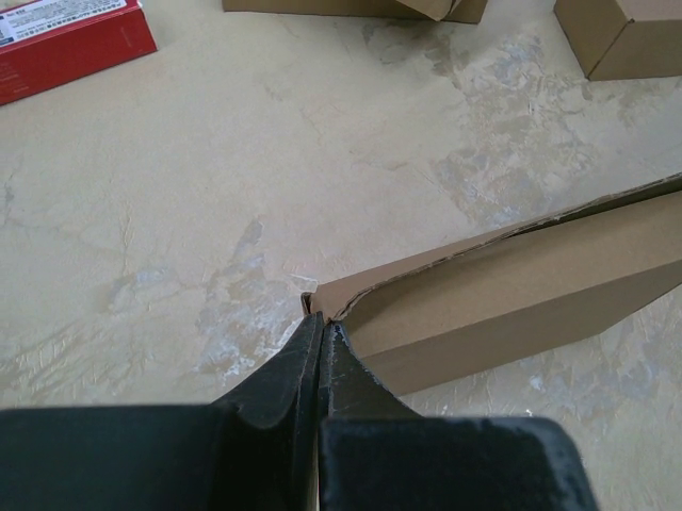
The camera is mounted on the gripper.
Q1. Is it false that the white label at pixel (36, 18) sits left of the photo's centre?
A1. no

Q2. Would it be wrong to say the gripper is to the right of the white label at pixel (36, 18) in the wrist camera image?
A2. no

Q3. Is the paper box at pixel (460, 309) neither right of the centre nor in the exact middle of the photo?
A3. no

